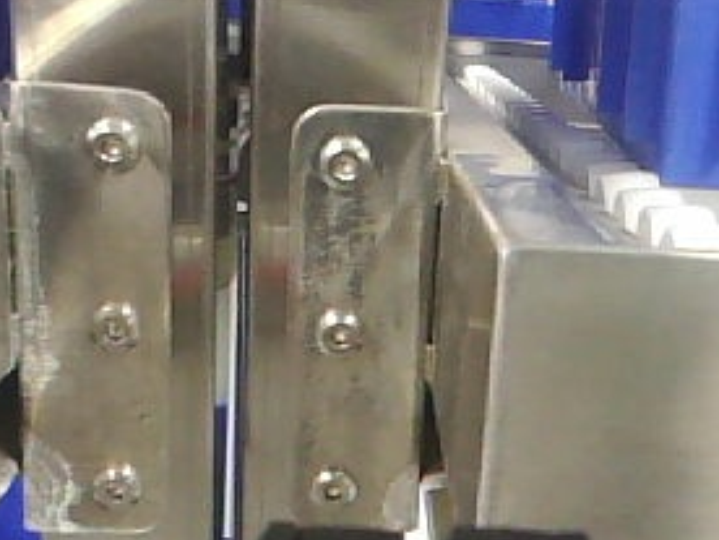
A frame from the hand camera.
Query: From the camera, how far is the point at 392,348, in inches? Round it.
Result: 14 inches
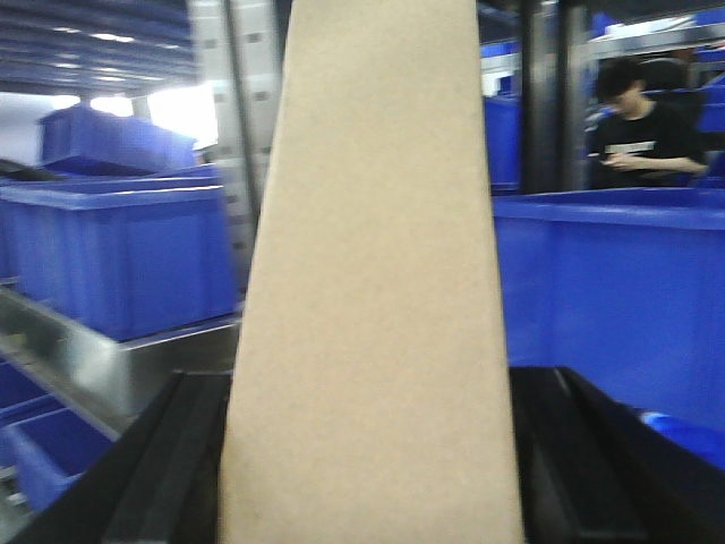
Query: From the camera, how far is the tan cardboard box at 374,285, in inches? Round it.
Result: 4 inches
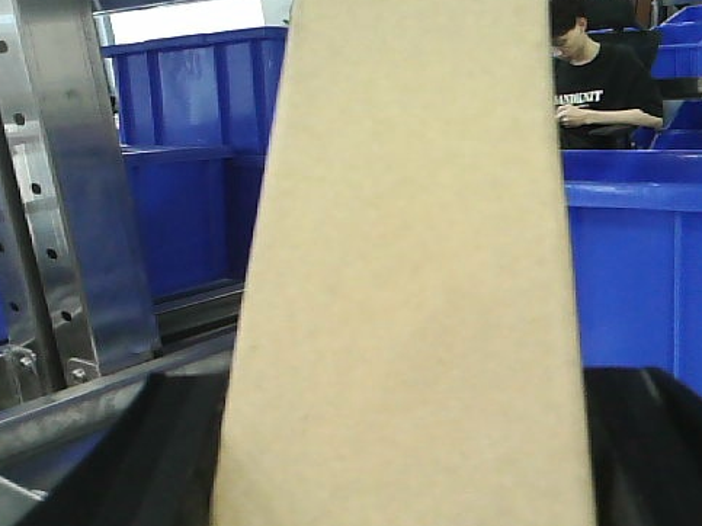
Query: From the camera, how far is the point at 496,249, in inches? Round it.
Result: 4 inches
